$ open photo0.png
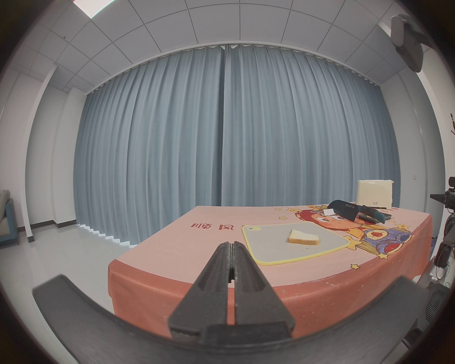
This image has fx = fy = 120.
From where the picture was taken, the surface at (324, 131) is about 112.9 centimeters away.
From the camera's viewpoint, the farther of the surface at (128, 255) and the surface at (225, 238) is the surface at (225, 238).
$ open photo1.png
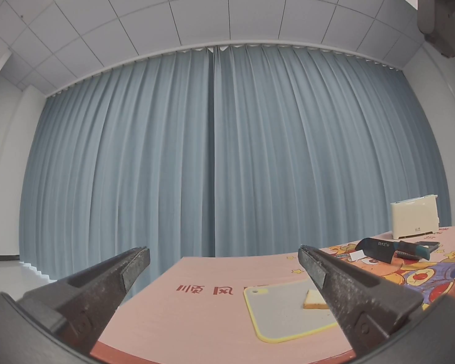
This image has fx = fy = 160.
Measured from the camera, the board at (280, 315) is 23.8 centimeters away.
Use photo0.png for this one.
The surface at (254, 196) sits 123.4 centimeters from the camera.
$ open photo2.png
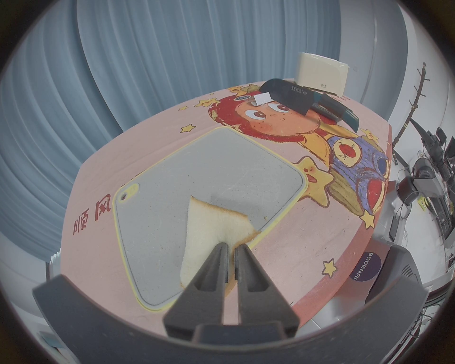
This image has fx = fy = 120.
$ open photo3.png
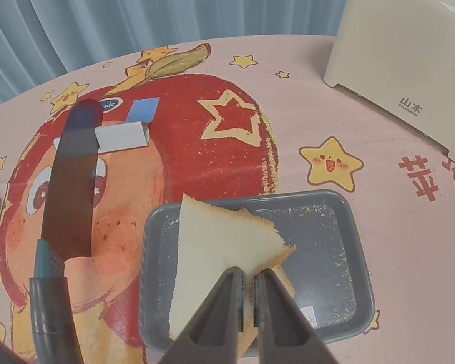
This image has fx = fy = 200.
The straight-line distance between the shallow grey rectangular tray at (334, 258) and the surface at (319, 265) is 1.3 centimeters.
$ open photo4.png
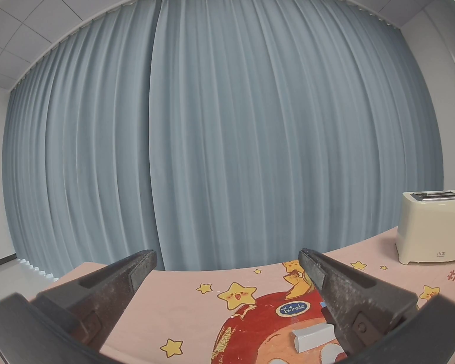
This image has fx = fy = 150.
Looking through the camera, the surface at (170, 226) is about 87.6 centimeters away.
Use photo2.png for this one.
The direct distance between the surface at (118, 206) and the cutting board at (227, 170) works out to 18.9 centimeters.
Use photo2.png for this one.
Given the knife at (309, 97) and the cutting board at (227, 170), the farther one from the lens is the knife.
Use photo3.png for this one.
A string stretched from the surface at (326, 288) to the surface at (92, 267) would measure 18.4 centimeters.
